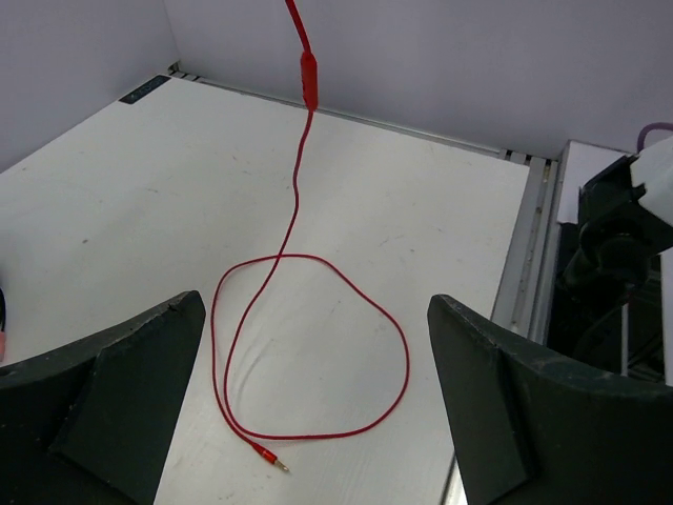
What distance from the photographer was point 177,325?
0.418ft

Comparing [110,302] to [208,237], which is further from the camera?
[208,237]

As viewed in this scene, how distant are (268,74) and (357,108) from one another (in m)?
0.183

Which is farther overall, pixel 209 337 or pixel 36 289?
pixel 36 289

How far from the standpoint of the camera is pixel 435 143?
64.2 cm

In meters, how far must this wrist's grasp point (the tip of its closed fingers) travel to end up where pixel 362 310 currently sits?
0.304

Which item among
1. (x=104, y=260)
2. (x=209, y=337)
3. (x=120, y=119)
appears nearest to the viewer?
(x=209, y=337)

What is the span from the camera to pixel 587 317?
43.4 cm

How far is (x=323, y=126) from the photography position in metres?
0.676

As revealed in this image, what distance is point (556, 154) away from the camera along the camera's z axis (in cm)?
64.7

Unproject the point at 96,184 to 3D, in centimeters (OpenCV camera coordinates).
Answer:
(-33.3, -10.3, 58.7)

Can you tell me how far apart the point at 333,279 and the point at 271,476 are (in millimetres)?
212

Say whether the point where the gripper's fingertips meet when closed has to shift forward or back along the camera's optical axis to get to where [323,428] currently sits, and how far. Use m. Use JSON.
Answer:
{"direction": "forward", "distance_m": 0.219}

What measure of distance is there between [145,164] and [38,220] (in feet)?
0.527

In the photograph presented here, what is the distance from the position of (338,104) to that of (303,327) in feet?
1.574

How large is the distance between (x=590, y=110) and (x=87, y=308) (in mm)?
713

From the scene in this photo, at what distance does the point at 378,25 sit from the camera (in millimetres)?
633

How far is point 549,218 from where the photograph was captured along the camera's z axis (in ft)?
1.785

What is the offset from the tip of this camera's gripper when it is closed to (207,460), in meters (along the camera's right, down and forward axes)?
(-0.098, 0.158, 0.202)

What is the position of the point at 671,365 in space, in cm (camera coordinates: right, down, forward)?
(34.3, 10.9, 40.9)

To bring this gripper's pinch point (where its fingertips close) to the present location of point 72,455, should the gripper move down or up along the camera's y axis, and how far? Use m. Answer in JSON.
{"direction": "down", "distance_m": 0.021}

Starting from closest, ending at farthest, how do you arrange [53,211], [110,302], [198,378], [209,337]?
[198,378]
[209,337]
[110,302]
[53,211]

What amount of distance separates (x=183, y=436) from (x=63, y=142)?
535mm

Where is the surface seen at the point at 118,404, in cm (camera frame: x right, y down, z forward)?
(-4.8, 3.4, 9.3)

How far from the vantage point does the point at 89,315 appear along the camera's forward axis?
44.6 cm

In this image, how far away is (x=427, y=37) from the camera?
61.5 centimetres

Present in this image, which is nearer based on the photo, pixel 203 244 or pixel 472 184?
pixel 203 244
